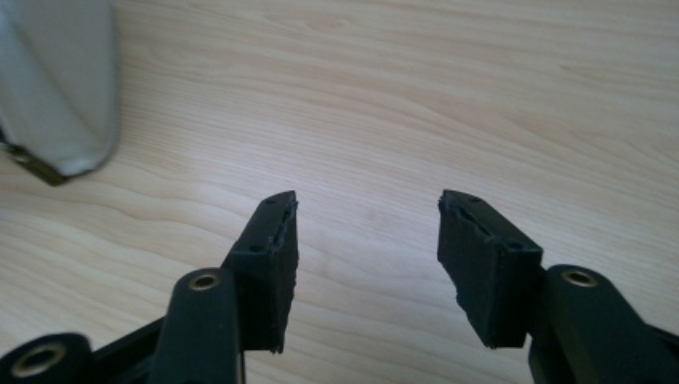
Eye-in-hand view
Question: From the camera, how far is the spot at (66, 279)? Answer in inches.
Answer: 6.7 in

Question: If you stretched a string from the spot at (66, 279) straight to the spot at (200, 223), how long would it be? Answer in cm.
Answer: 6.8 cm

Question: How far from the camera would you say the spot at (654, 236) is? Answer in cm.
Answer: 15.7 cm

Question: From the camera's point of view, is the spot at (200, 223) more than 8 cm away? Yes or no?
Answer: Yes

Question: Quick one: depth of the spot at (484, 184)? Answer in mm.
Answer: 179 mm

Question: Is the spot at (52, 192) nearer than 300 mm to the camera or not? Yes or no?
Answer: Yes

